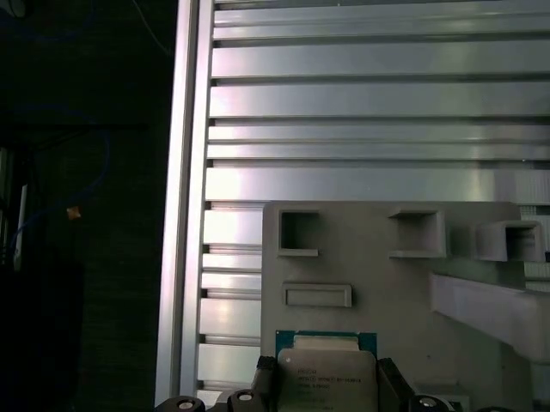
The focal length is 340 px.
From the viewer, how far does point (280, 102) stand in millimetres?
316

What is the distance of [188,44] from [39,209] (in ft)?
3.730

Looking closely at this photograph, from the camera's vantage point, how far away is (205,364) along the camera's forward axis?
297 mm

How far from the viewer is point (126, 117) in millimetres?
1189

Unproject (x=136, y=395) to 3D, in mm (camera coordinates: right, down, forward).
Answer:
(-444, 593, 1076)

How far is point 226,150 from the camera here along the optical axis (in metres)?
0.318

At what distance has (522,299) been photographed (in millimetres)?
152

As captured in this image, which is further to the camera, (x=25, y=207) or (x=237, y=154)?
(x=25, y=207)

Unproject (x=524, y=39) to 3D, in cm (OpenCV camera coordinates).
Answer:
(22.2, -15.2, 29.9)

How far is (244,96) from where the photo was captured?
1.050ft

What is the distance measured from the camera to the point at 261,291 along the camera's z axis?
0.292m

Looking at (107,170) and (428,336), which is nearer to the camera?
(428,336)

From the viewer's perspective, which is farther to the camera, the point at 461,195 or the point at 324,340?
the point at 461,195

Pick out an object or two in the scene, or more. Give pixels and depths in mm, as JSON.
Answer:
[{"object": "cpu", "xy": [326, 381], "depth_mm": 129}]

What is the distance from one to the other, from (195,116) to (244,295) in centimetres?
17.3

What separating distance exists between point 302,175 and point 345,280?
98 mm

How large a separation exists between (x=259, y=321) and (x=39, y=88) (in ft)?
4.507

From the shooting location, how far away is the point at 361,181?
0.986 ft
